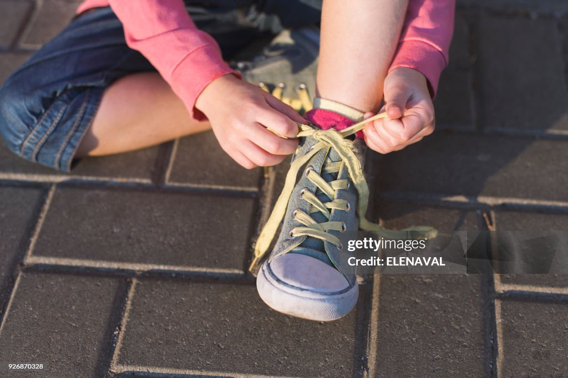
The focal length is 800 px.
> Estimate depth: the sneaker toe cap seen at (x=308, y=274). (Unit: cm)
63.2 centimetres
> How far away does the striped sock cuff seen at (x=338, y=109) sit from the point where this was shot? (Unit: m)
0.676 metres
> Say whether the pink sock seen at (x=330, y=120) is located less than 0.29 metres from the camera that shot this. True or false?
False
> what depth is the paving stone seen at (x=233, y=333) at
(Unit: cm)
67.2 centimetres
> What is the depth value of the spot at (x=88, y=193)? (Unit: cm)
77.4 centimetres
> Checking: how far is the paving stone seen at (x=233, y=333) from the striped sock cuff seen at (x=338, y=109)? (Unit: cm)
20.8 centimetres
